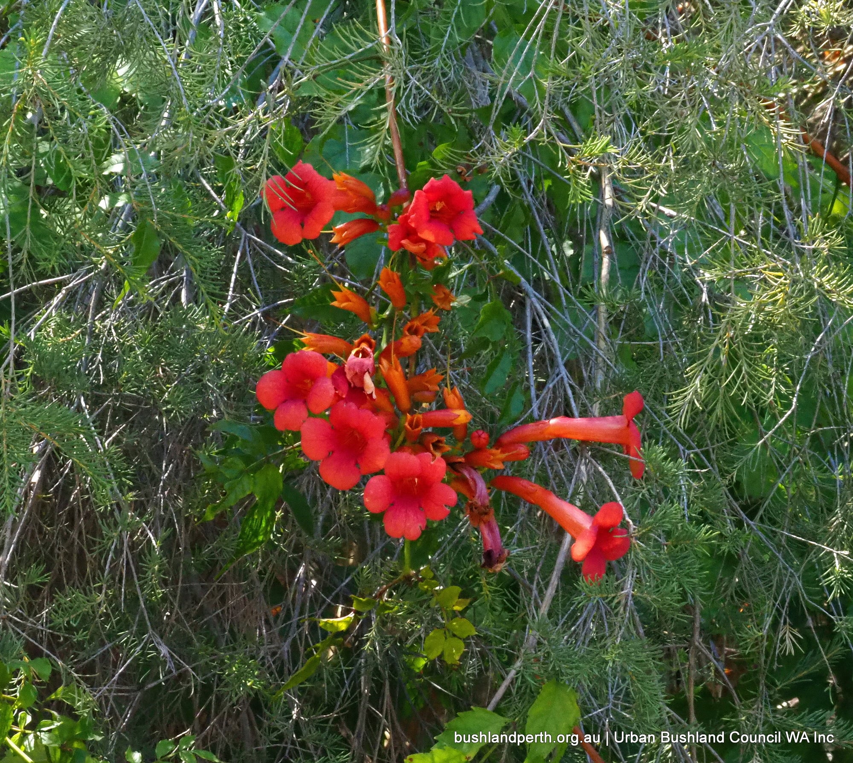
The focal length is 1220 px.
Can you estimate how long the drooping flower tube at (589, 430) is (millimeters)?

Roughly 77 mm at its longest.

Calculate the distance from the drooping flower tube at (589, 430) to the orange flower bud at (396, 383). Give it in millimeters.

117 mm or so.

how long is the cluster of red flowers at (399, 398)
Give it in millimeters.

About 260 mm.

